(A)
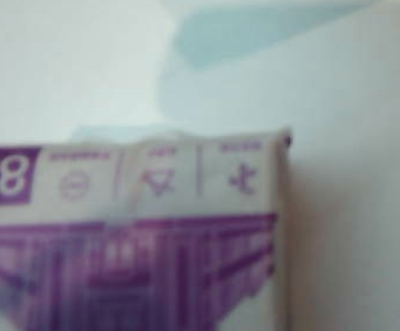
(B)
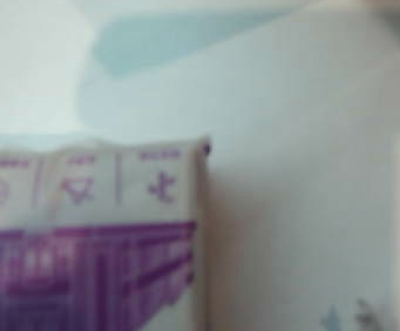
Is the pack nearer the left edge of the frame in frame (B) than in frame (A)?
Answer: Yes
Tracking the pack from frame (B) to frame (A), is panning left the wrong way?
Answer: Yes
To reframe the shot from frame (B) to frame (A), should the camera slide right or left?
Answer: Left
